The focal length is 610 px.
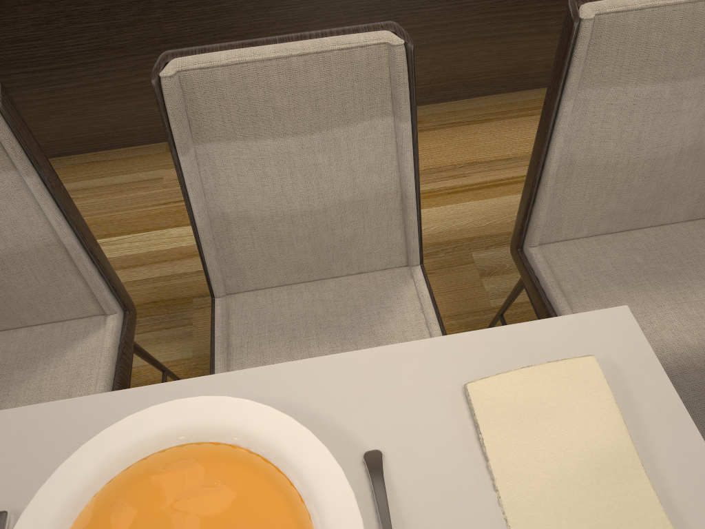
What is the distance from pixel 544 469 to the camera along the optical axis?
574 millimetres

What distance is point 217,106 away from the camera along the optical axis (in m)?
0.87

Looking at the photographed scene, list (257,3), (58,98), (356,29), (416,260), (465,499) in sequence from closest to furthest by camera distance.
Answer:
1. (465,499)
2. (356,29)
3. (416,260)
4. (257,3)
5. (58,98)

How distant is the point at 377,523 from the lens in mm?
561

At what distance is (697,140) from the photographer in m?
1.05

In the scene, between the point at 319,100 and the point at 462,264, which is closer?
the point at 319,100

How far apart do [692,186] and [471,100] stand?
3.94 ft

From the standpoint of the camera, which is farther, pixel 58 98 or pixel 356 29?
pixel 58 98

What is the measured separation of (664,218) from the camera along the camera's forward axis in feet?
3.84

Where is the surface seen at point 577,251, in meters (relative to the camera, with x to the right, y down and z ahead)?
(0.42, 0.02, 1.15)

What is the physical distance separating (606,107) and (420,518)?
0.71 metres

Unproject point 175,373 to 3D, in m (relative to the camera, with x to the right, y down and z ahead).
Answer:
(-0.45, 0.34, 1.55)

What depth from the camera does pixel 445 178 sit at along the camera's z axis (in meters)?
1.97

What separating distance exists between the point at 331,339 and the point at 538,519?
53 centimetres

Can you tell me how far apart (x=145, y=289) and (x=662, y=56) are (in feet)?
4.58

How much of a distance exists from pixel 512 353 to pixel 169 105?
22.0 inches

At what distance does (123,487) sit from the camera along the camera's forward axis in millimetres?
577

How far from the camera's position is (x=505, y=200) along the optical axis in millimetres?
1889

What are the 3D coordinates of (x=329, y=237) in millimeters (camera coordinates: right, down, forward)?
(-40, -2, 1059)

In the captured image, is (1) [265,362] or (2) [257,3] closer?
(1) [265,362]

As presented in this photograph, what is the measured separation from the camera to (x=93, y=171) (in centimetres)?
209

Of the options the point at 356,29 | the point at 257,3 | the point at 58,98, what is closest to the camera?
the point at 356,29

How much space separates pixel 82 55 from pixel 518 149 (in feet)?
4.68
